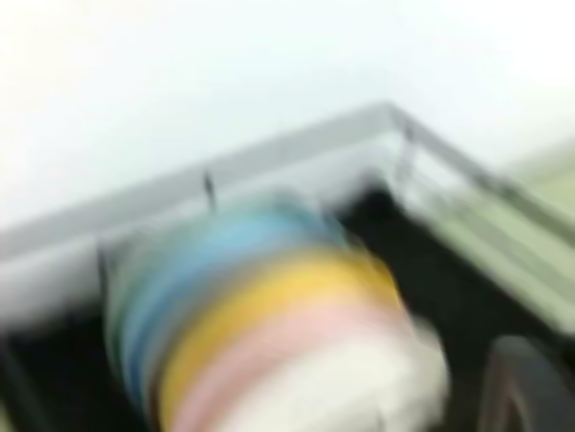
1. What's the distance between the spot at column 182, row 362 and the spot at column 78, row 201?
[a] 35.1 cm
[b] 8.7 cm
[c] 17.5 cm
[c]
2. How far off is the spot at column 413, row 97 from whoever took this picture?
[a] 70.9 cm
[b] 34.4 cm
[a]
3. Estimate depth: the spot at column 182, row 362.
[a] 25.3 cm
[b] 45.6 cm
[b]
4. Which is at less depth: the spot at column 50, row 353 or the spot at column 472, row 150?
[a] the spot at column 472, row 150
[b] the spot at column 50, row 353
[b]
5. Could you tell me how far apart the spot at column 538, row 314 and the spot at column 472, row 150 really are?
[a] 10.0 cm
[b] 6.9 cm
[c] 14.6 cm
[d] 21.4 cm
[d]
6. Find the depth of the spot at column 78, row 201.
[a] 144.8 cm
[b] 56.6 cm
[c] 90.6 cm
[b]
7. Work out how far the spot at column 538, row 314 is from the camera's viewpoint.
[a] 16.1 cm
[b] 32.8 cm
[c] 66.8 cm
[c]
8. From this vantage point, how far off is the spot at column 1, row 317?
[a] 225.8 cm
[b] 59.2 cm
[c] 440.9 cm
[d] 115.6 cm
[b]
